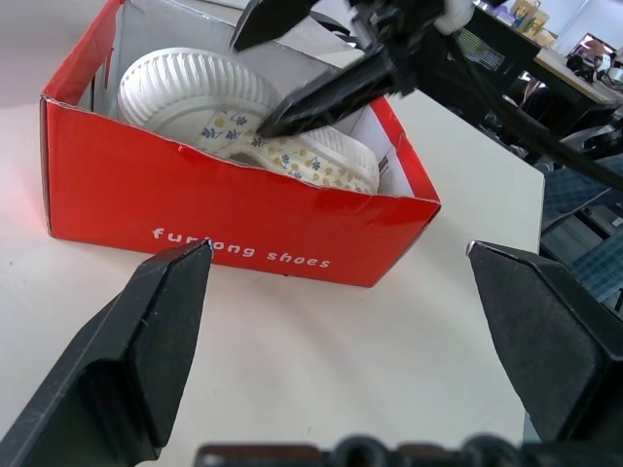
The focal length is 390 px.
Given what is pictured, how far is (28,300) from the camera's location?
156 millimetres

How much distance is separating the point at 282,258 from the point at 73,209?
10.2 cm

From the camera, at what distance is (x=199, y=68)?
187 millimetres

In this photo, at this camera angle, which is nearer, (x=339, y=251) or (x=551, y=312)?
(x=551, y=312)

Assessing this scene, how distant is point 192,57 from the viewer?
0.19m

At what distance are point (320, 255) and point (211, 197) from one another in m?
0.07

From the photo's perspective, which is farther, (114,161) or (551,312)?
(114,161)

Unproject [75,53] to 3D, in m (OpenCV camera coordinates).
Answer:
(-0.101, -0.077, 0.163)

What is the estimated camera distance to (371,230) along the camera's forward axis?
20.3 cm

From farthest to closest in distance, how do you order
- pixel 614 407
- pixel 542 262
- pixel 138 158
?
pixel 138 158
pixel 542 262
pixel 614 407

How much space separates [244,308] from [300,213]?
57 mm

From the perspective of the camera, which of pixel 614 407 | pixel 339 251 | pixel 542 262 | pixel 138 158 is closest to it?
pixel 614 407

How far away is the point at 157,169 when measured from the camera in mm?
158

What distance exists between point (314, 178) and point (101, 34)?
133mm

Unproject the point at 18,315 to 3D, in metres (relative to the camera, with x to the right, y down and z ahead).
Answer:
(-0.117, 0.033, 0.151)

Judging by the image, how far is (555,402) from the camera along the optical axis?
69 millimetres

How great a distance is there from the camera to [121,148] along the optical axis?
150mm

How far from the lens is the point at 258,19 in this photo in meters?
0.19

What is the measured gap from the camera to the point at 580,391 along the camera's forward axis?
63 millimetres

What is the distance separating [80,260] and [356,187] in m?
0.15

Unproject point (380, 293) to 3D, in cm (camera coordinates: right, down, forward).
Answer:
(4.5, 3.9, 25.0)

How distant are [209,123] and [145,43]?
9.8cm

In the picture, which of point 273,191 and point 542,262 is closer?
point 542,262
